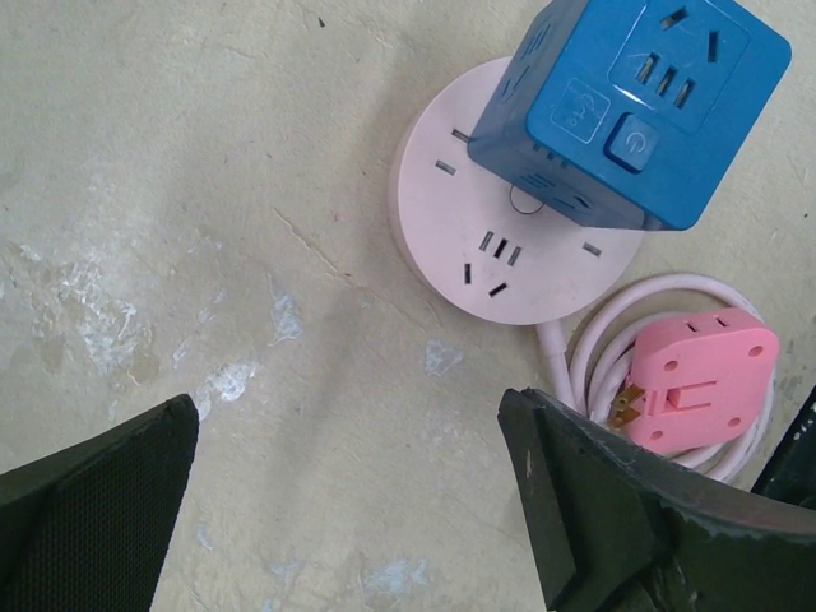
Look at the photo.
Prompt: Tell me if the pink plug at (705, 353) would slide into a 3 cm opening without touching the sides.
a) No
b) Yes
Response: a)

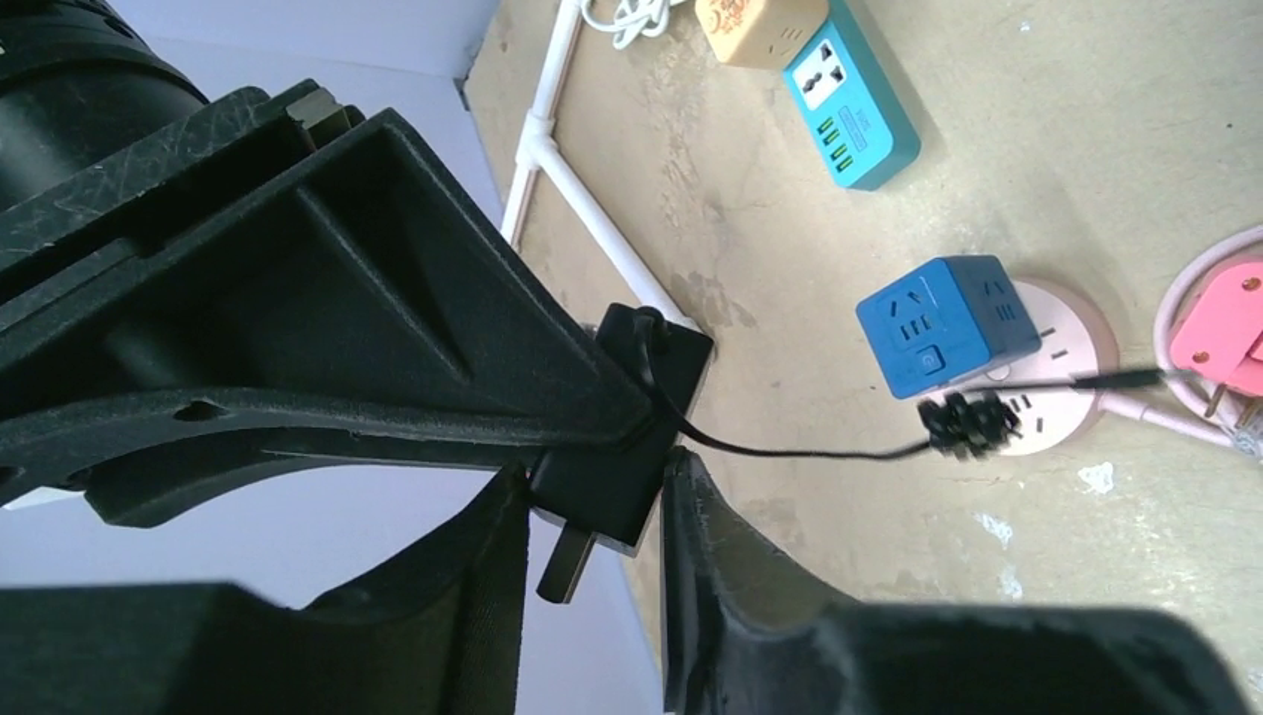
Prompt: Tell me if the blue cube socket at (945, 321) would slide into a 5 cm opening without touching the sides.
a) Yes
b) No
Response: b)

